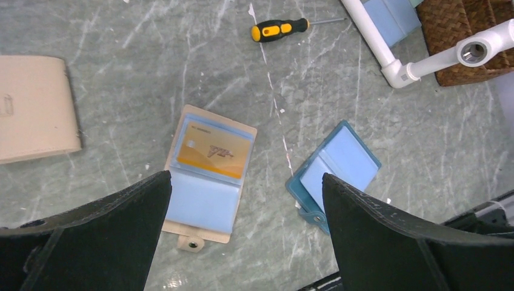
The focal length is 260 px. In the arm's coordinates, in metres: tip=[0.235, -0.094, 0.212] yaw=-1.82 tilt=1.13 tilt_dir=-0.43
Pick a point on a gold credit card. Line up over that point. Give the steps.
Gold credit card: pixel (214, 150)
Going straight down, the gripper lands at: (195, 190)
Offset right in the picture: about 0.022 m
Offset up in the picture: about 0.053 m
Picture right, in the arm's axes = (cos(yaw), sin(yaw)) = (cos(-1.82), sin(-1.82)) = (-0.247, -0.969)
Picture up, in the arm's axes = (-sin(yaw), cos(yaw)) = (0.969, -0.247)
Move = offset right * picture right + offset up * picture up = 0.022 * (-0.247, -0.969) + 0.053 * (0.969, -0.247) = (0.046, -0.034) m
New position = tip + move = (0.235, -0.094) + (0.046, -0.034) = (0.281, -0.128) m
Length of the move = sqrt(0.046^2 + (-0.034)^2) = 0.057 m
Already lined up (within 0.02 m)? 0.057 >= 0.02, so no
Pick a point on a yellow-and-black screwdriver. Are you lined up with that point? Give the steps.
Yellow-and-black screwdriver: pixel (270, 30)
Going straight down, the gripper lands at: (195, 190)
Offset right in the picture: about 0.090 m
Offset up in the picture: about 0.231 m
Picture right, in the arm's axes = (cos(yaw), sin(yaw)) = (cos(-1.82), sin(-1.82)) = (-0.247, -0.969)
Picture up, in the arm's axes = (-sin(yaw), cos(yaw)) = (0.969, -0.247)
Move = offset right * picture right + offset up * picture up = 0.090 * (-0.247, -0.969) + 0.231 * (0.969, -0.247) = (0.202, -0.144) m
New position = tip + move = (0.235, -0.094) + (0.202, -0.144) = (0.437, -0.238) m
Length of the move = sqrt(0.202^2 + (-0.144)^2) = 0.248 m
Lined up (within 0.02 m)? 0.248 >= 0.02, so no
